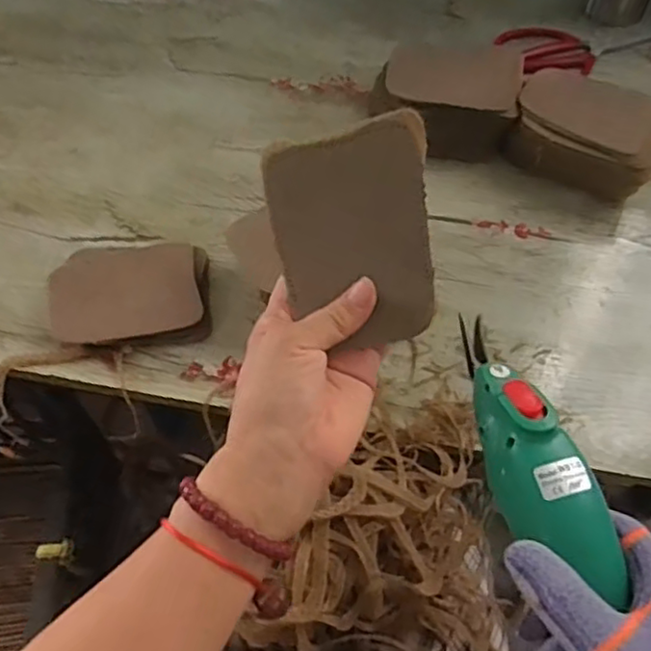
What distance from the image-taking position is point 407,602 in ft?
1.447

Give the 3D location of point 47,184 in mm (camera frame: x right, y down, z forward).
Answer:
(-262, -133, 625)

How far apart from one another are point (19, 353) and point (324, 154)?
30.8 cm

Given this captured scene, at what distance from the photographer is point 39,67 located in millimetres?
720

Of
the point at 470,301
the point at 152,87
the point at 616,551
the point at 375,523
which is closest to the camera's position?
the point at 616,551

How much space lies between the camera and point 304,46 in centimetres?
73.5

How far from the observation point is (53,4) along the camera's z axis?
77.2cm

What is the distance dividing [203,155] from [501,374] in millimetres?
414

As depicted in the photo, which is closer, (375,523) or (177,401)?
(375,523)

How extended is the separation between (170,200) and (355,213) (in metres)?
0.311

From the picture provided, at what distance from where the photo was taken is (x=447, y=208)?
23.99 inches

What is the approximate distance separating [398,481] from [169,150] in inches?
15.40

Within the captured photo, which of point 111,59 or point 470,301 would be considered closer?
point 470,301

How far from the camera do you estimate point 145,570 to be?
30.8cm

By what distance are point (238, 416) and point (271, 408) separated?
2.0cm

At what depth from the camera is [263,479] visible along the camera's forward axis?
12.52 inches

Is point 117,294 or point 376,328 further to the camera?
point 117,294

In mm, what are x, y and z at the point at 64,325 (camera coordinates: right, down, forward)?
(-200, 0, 508)

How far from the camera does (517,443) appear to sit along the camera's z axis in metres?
0.311

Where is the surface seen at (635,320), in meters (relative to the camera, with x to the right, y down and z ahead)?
(0.257, -0.004, 0.551)

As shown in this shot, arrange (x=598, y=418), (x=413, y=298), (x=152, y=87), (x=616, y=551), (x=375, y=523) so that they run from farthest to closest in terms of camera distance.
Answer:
(x=152, y=87) > (x=598, y=418) > (x=375, y=523) > (x=413, y=298) > (x=616, y=551)

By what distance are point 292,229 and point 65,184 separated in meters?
0.353

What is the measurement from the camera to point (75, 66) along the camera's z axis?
720mm
